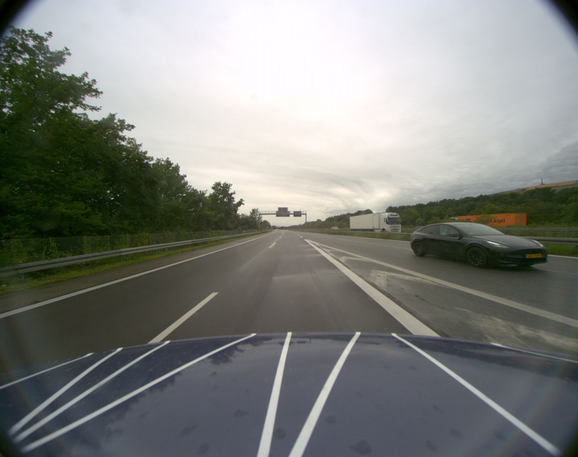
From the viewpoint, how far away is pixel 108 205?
1586 cm

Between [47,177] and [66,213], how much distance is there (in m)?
1.75

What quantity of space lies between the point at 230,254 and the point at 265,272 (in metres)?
7.19

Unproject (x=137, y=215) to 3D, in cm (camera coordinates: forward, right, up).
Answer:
(1644, -1240, 125)

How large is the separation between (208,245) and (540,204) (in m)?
115

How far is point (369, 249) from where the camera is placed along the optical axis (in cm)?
1358

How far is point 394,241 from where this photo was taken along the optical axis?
11.9 meters

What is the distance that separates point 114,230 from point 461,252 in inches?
809

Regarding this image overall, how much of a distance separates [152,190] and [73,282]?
12421 millimetres

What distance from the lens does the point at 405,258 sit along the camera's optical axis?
9.61m

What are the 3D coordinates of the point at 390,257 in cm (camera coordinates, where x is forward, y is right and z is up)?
(1002, 497, -129)

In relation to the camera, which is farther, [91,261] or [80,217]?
[80,217]

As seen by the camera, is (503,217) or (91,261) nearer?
(91,261)

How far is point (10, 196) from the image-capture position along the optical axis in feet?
27.0

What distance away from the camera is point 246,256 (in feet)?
41.6

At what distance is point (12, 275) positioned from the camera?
21.0 ft

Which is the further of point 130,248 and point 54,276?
point 130,248

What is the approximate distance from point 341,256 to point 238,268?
550 centimetres

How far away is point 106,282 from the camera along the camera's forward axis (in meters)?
7.14

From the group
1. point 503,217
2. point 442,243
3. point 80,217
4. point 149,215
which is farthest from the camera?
point 503,217

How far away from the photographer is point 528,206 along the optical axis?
228 ft

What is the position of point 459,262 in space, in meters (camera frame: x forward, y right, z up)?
(8.40, 7.02, -1.30)

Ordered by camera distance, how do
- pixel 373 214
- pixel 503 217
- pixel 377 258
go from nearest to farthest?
pixel 377 258, pixel 373 214, pixel 503 217
